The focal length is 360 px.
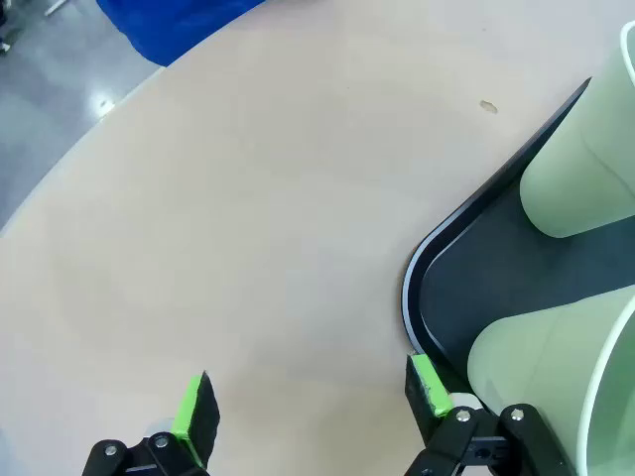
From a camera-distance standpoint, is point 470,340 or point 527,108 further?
point 527,108

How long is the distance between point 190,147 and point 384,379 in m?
0.228

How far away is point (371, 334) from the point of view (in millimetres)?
232

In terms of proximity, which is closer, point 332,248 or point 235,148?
point 332,248

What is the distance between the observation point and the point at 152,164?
0.273 meters

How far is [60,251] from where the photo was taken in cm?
27.0

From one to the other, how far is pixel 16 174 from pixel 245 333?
2011 mm

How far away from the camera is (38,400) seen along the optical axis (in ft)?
0.809

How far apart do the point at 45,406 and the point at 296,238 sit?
289mm

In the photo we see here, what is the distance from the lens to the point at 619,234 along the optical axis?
0.719 ft

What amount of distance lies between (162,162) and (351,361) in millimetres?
213

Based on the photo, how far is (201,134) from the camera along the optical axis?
0.273 meters

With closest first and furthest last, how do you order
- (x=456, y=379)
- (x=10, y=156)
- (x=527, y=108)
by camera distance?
(x=456, y=379) → (x=527, y=108) → (x=10, y=156)

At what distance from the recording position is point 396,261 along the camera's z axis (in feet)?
0.783

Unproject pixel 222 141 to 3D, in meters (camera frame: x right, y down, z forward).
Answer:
(-0.073, -0.079, 0.269)

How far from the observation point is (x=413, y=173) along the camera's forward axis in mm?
249

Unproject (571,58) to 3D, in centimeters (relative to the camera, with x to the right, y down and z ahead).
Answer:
(24.9, -18.0, 25.4)

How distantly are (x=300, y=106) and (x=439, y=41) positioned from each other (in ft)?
0.455

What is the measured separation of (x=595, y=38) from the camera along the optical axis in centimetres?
25.6

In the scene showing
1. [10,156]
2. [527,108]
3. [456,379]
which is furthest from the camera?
[10,156]

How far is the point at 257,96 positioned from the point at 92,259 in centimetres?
19.4

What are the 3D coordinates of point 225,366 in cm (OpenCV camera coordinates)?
(-6.3, 8.7, 23.7)

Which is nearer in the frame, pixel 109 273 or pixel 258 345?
pixel 258 345
